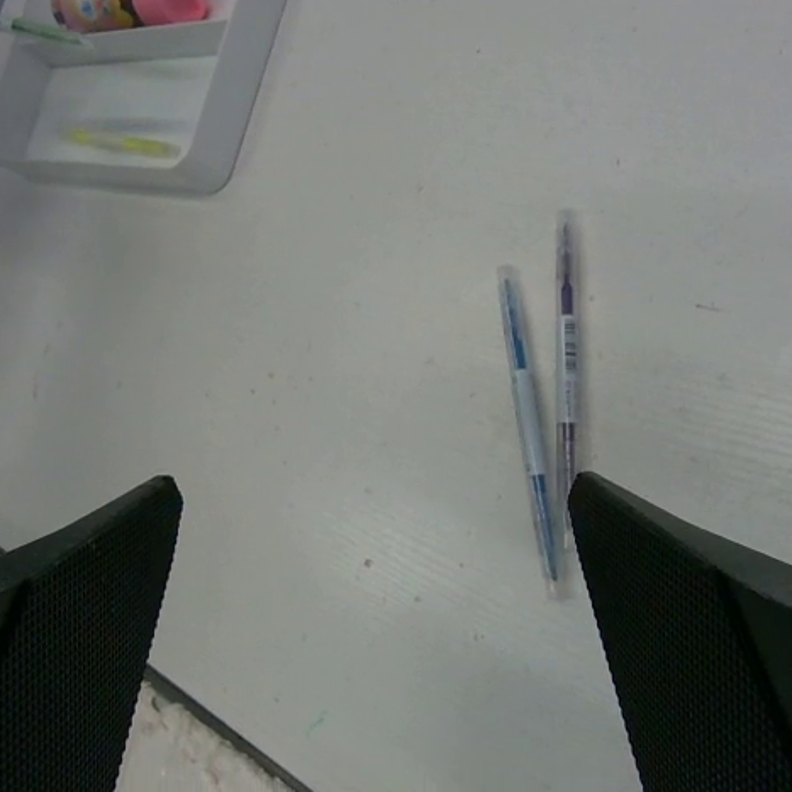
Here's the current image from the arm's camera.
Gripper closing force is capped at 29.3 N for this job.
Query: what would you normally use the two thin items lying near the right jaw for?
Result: writing or drawing
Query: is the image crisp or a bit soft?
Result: It's a bit soft and grainy, with fairly dull lighting.
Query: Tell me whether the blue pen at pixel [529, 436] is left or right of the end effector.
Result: Pretty sure it's right.
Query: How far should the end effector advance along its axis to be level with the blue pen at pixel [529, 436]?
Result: 3.7 inches along the approach axis.
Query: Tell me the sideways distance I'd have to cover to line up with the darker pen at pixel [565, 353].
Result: Roughly 3.2 inches right for the darker pen at pixel [565, 353].
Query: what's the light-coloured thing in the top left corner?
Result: It's a white or pale grey tray with compartments and a few small items in it.
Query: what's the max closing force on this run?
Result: 29.3 N
